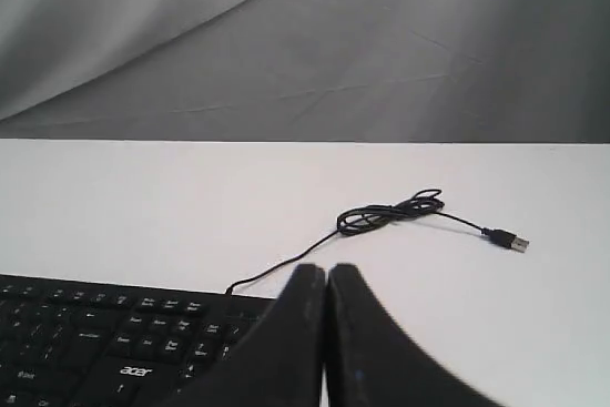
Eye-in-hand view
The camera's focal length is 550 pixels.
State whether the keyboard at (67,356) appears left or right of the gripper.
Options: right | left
left
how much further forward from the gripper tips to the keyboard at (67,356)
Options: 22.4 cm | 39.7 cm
22.4 cm
